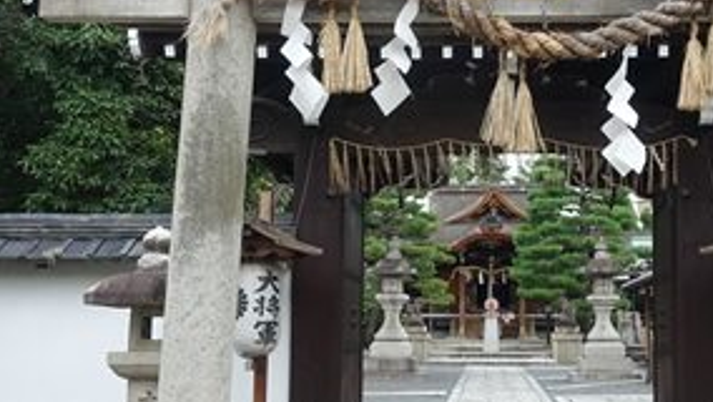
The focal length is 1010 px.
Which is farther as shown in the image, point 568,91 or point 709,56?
point 568,91

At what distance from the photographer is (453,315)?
1620 inches

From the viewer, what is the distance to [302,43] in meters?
4.60

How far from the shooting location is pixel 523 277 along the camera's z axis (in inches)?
1356

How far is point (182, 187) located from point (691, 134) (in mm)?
6801

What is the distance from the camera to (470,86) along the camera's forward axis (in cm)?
1003

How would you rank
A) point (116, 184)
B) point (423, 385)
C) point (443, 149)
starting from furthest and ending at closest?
point (423, 385), point (116, 184), point (443, 149)

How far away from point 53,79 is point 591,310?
66.1ft

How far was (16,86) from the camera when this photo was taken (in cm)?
2015

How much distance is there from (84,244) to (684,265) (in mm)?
6299

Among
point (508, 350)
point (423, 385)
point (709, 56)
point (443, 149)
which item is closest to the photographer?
point (709, 56)

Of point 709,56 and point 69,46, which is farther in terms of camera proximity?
point 69,46

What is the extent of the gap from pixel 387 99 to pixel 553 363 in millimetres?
29753

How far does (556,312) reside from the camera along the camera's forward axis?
1412 inches

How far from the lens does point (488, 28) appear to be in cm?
444

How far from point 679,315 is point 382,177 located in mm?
3320

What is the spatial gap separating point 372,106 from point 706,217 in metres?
3.56

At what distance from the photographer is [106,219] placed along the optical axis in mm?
11423

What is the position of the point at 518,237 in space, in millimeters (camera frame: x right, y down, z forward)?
(5864, 1311, 35898)

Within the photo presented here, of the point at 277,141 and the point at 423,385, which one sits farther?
the point at 423,385

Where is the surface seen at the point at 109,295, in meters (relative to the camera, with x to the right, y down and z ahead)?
(-1.81, 0.70, 7.81)

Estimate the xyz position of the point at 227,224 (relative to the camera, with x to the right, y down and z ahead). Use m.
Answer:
(-0.56, 0.11, 4.57)

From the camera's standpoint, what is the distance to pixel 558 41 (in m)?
4.44
